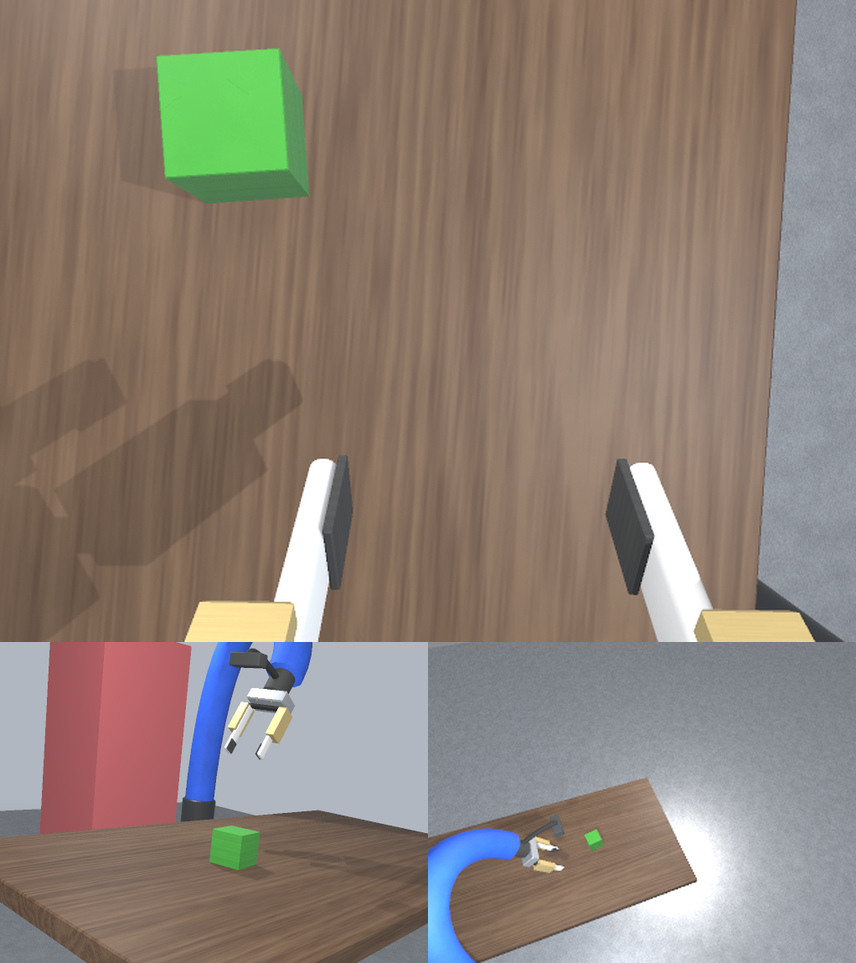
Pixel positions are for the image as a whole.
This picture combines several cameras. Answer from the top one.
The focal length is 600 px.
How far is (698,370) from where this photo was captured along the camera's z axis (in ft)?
1.062

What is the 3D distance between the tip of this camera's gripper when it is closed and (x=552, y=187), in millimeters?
213

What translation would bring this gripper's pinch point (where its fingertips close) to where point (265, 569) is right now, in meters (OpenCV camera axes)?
(-0.100, 0.090, 0.165)

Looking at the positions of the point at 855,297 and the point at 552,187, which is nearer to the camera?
the point at 552,187

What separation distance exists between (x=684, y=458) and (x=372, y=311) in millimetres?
187

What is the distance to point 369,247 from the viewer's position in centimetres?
32.0

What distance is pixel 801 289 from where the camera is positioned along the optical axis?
1180 mm

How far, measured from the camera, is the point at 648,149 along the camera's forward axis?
0.324m

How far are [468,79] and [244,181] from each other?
0.134 m

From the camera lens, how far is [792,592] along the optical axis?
1173 millimetres

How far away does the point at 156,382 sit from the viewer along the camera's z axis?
31.6 cm

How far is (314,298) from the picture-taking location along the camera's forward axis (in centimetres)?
31.9

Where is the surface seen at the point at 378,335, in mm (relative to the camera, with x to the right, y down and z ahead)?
(-26, 8, 319)

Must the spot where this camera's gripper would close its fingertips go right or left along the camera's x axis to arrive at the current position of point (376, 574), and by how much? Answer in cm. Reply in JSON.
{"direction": "left", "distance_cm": 4.1}

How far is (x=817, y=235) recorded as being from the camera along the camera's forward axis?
1182 millimetres

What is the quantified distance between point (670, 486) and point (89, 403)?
31.4cm

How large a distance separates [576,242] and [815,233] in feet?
3.637

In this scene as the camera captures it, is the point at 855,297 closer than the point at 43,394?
No

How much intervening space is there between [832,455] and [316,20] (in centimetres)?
128.9

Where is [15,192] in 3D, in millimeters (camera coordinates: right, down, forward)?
(-218, -68, 315)

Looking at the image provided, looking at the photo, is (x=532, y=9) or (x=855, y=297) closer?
(x=532, y=9)

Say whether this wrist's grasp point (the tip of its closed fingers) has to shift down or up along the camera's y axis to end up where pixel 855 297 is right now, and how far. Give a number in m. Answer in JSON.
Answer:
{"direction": "up", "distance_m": 0.088}

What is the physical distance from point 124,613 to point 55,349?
0.144 metres

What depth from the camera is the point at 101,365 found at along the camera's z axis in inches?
12.41

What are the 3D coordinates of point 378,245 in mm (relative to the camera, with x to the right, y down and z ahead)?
(-27, -41, 320)
